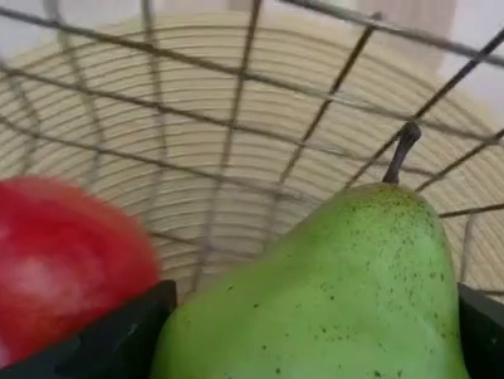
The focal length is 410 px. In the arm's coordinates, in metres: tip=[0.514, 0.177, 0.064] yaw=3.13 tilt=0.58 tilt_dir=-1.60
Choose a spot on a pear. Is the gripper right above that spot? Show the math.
Pear: at (308, 359)
Where the gripper would land: (295, 298)
Gap right in the image ≈ -0.003 m
Gap up in the image ≈ -0.012 m
Image right, in the arm's axes = (cos(yaw), sin(yaw)) = (cos(3.13), sin(3.13)) = (-1.000, 0.012)
Image up, in the arm's axes = (-sin(yaw), cos(yaw)) = (-0.012, -1.000)
Move = gap right × image right + gap up × image up = -0.003 × (-1.000, 0.012) + (-0.012) × (-0.012, -1.000) = (0.003, 0.012) m
New position = tip + move = (0.514, 0.177) + (0.003, 0.012) = (0.517, 0.189) m
Length of the move = √(0.003² + 0.012²) = 0.012 m
Lined up (within 0.02 m)? 0.012 < 0.02, so yes
